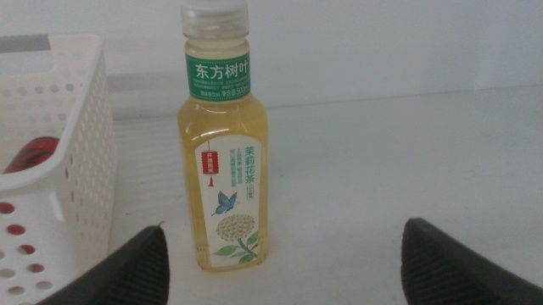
From this vantage point, how far off is the dustbin at pixel 72,170?
A. 47 centimetres B. 98 centimetres C. 204 centimetres D. 23 centimetres
D. 23 centimetres
Which is nearer to us in this shot, the spot at 270,119 or the tea bottle at pixel 225,147?
A. the spot at 270,119 B. the tea bottle at pixel 225,147
B. the tea bottle at pixel 225,147
How far is the spot at 394,104 from me, looking through this camera?
A. 36 centimetres B. 59 centimetres
B. 59 centimetres
Now determine: the spot at 84,209 or the spot at 500,139, which is farther from the camera?
A. the spot at 500,139 B. the spot at 84,209
A. the spot at 500,139
For the spot at 360,58 and the spot at 96,273, how much farther from the camera is the first?
A. 49 centimetres B. 25 centimetres C. 183 centimetres D. 94 centimetres
A. 49 centimetres
distance camera the spot at 176,222
A. 65 centimetres B. 37 centimetres
B. 37 centimetres
